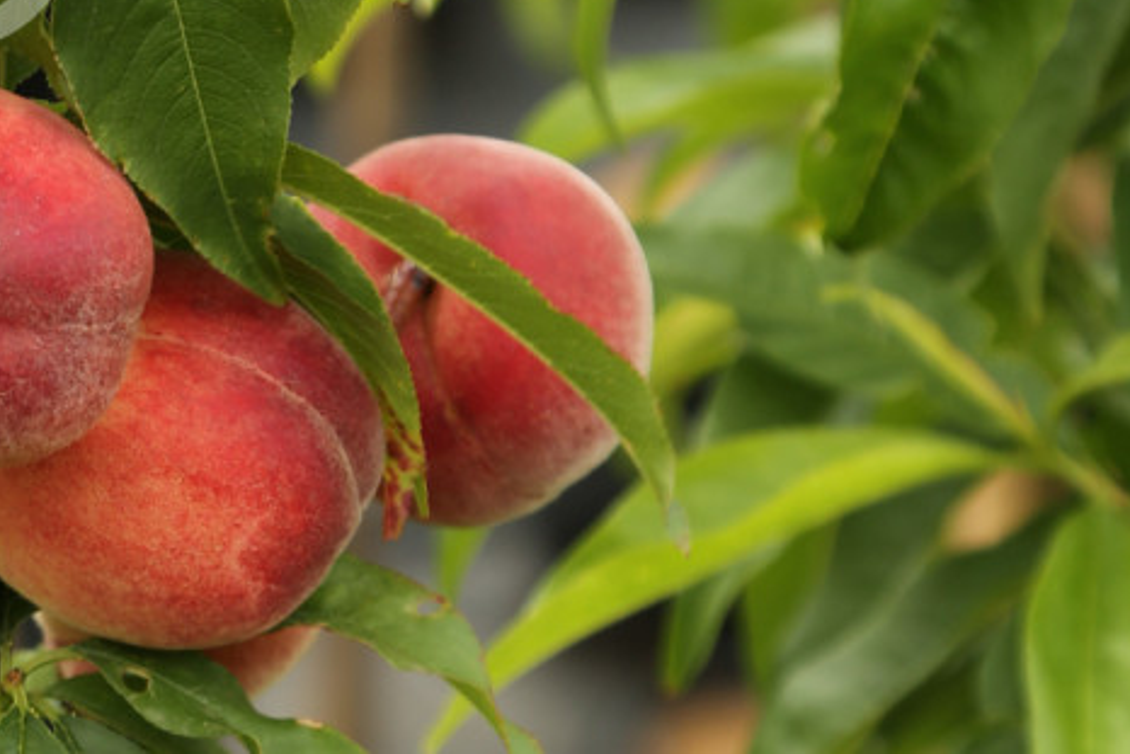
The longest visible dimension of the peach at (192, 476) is 7 cm.
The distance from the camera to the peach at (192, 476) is 59 cm.
